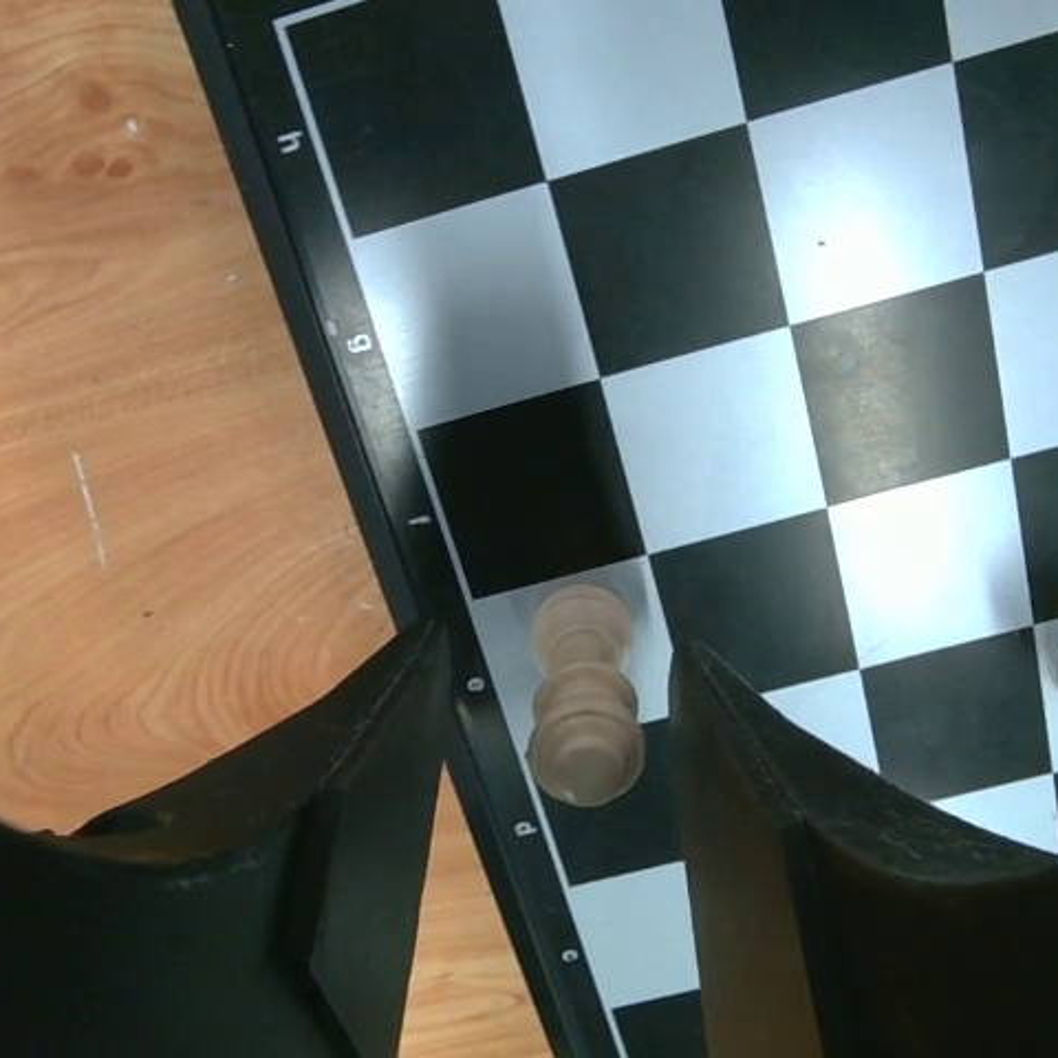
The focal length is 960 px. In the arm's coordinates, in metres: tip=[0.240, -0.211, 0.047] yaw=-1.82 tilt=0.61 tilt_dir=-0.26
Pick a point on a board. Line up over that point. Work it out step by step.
Board: at (909, 265)
Where the gripper would land: (554, 656)
Offset right in the image ≈ 0.055 m
Offset up in the image ≈ 0.060 m
Image right, in the arm's axes = (cos(yaw), sin(yaw)) = (cos(-1.82), sin(-1.82)) = (-0.247, -0.969)
Image up, in the arm's axes = (-sin(yaw), cos(yaw)) = (0.969, -0.247)
Move = offset right × image right + offset up × image up = 0.055 × (-0.247, -0.969) + 0.060 × (0.969, -0.247) = (0.045, -0.068) m
Target = tip + move = (0.240, -0.211) + (0.045, -0.068) = (0.285, -0.279) m
Distance to move = √(0.045² + (-0.068)²) = 0.082 m
Lined up before the move (within 0.02 m)? 0.082 ≥ 0.02, so no
